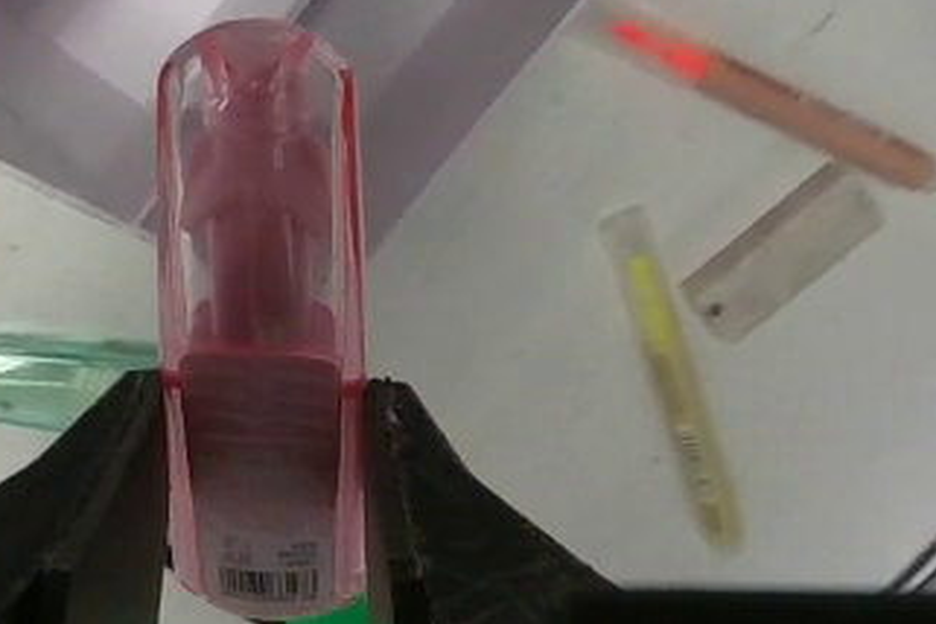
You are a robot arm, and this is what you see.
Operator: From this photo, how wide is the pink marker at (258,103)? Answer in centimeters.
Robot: 2.5
